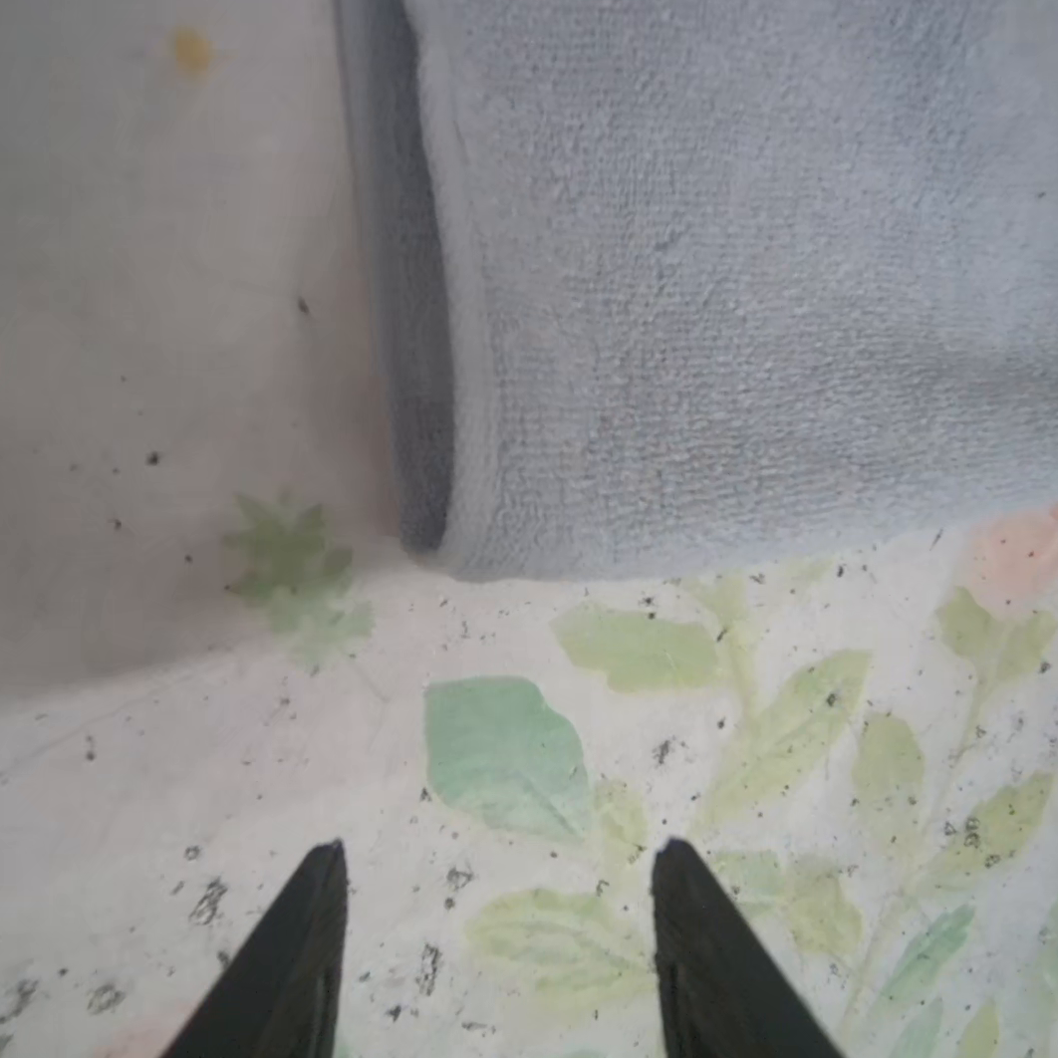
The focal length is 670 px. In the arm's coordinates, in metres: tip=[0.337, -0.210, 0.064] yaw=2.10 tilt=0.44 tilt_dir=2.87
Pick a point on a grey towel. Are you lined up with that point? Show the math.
Grey towel: at (856, 234)
Going straight down, the gripper lands at: (421, 725)
Error right in the image ≈ 0.096 m
Error up in the image ≈ 0.095 m
Image right, in the arm's axes = (cos(yaw), sin(yaw)) = (cos(2.10), sin(2.10)) = (-0.505, 0.863)
Image up, in the arm's axes = (-sin(yaw), cos(yaw)) = (-0.863, -0.505)
Move = error right × image right + error up × image up = 0.096 × (-0.505, 0.863) + 0.095 × (-0.863, -0.505) = (-0.130, 0.035) m
Goal = tip + move = (0.337, -0.210) + (-0.130, 0.035) = (0.207, -0.175) m
Distance to move = √((-0.130)² + 0.035²) = 0.135 m
Lined up (within 0.02 m)? 0.135 ≥ 0.02, so no
